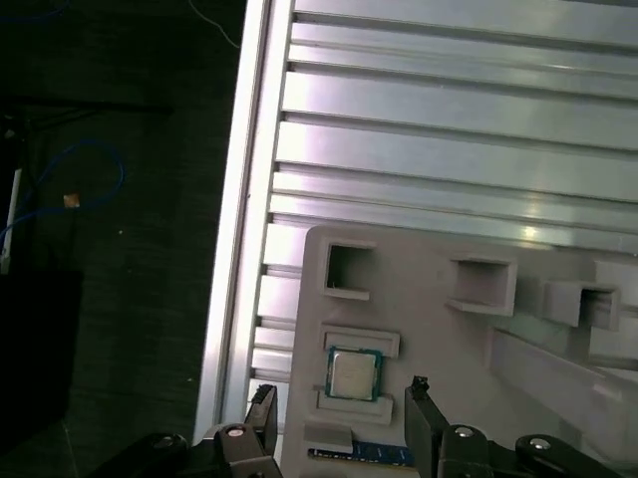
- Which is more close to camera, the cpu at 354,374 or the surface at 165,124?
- the cpu at 354,374
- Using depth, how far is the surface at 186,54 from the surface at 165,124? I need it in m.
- 0.226 m
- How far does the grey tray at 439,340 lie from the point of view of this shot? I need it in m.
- 0.292 m
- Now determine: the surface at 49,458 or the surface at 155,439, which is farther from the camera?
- the surface at 49,458
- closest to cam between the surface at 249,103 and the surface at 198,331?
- the surface at 249,103
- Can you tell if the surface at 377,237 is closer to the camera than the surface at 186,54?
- yes
